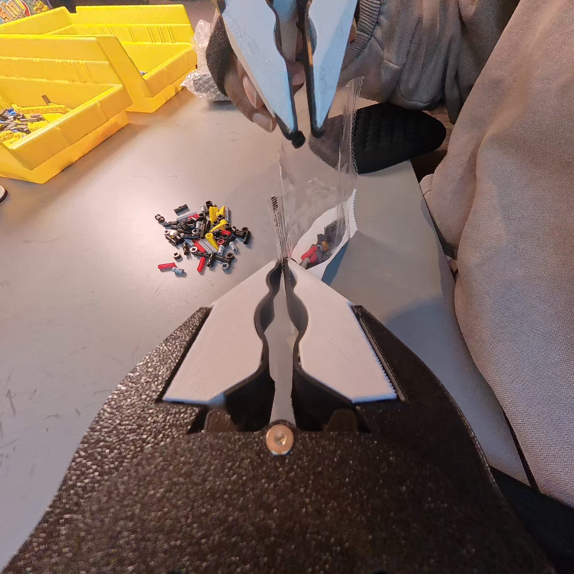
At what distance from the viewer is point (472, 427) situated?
0.151 metres

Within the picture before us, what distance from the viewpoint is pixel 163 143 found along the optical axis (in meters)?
0.373

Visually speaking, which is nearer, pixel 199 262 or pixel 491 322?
pixel 491 322

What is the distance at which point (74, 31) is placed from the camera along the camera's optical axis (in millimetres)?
515

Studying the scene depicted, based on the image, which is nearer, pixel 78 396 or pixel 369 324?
pixel 369 324

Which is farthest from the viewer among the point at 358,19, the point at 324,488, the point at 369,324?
the point at 358,19

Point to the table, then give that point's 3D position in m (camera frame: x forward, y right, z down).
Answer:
(93, 310), at (0.211, -0.170, 0.021)

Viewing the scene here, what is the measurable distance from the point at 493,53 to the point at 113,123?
49.3 centimetres

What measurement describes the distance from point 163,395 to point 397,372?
66 millimetres

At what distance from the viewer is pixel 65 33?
501mm

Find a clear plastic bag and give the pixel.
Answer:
[313, 192]

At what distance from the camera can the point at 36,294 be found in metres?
0.224

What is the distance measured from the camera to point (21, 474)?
0.148m

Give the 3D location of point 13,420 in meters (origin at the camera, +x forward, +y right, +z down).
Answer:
(0.165, -0.187, 0.092)

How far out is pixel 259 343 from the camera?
81 millimetres

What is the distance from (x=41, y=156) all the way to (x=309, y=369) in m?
0.431

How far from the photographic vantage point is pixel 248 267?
0.232 meters

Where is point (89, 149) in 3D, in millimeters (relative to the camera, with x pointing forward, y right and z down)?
(368, -302, -210)

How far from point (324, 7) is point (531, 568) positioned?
0.624 feet
